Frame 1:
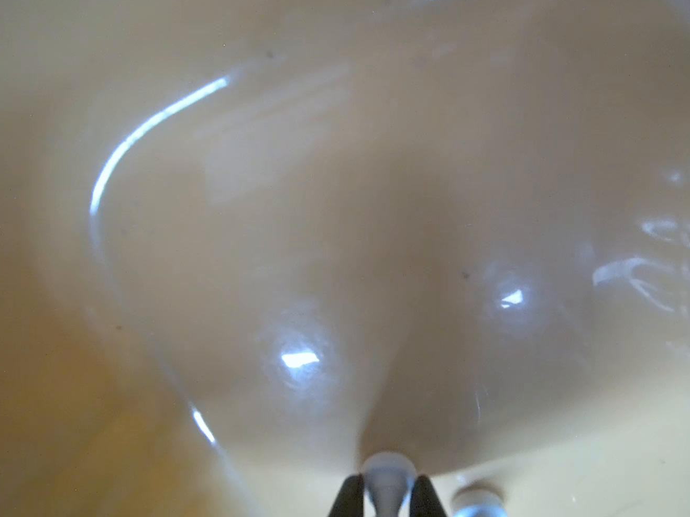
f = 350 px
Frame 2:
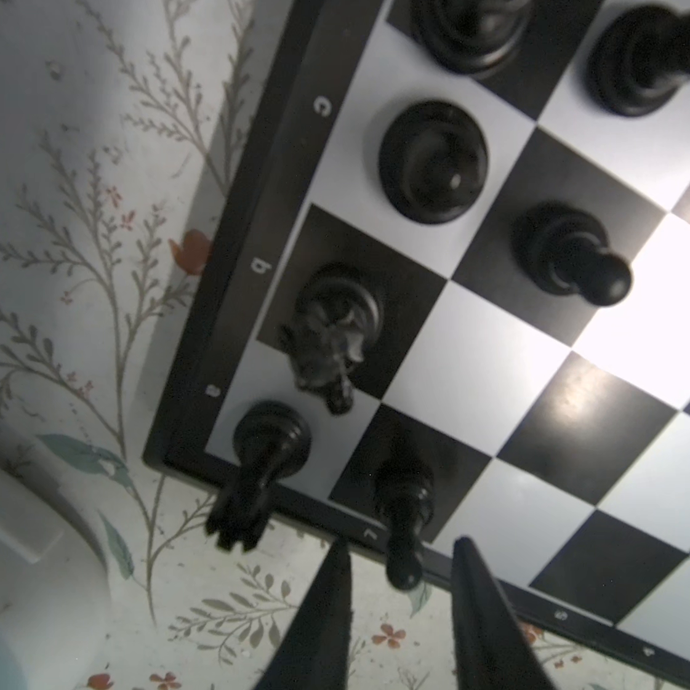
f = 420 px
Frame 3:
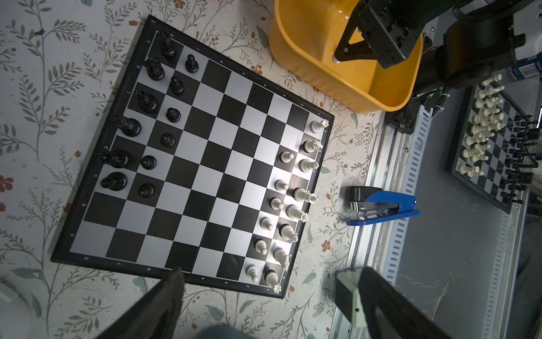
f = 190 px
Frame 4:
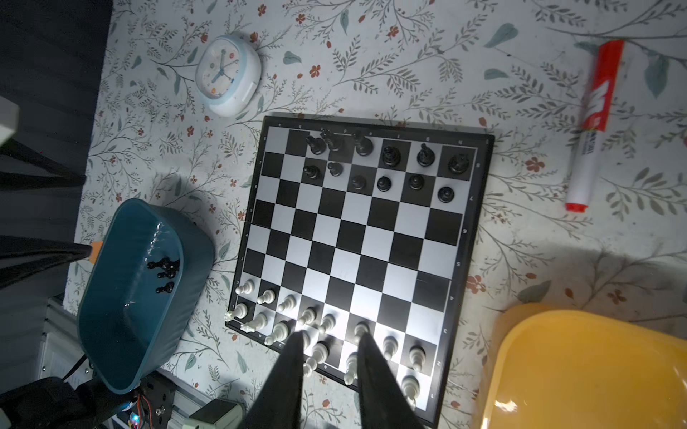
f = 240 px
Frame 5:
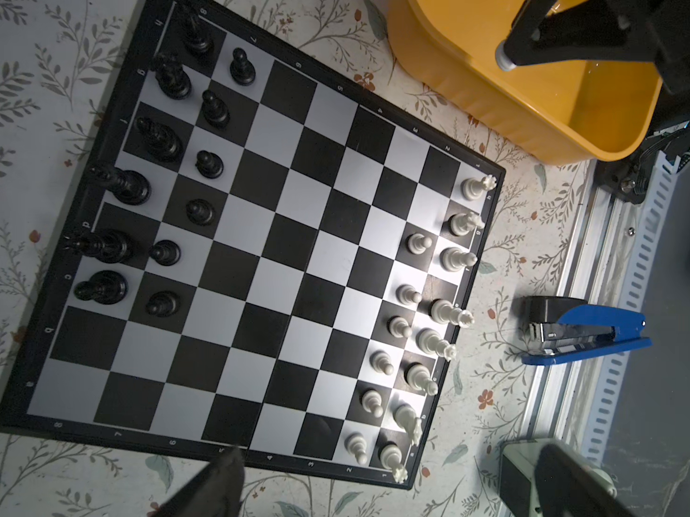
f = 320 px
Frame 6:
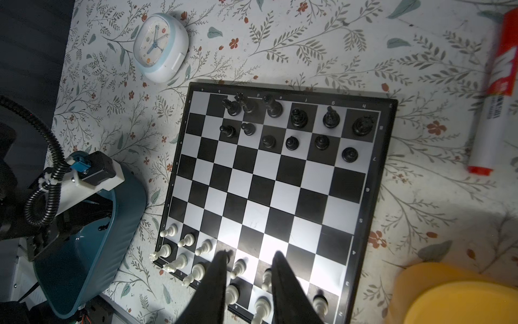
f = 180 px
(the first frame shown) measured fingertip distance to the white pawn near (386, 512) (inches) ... 0.3
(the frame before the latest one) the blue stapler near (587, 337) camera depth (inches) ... 12.9
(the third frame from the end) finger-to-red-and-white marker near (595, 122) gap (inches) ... 11.4
